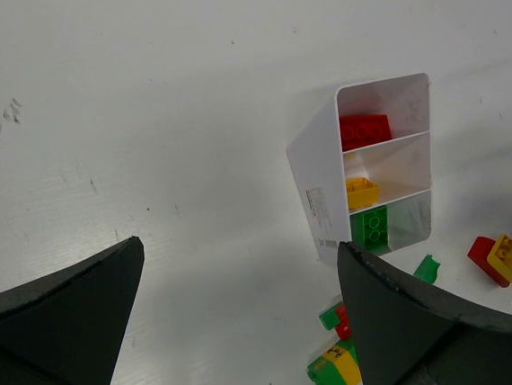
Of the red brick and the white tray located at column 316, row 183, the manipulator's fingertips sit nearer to the white tray.
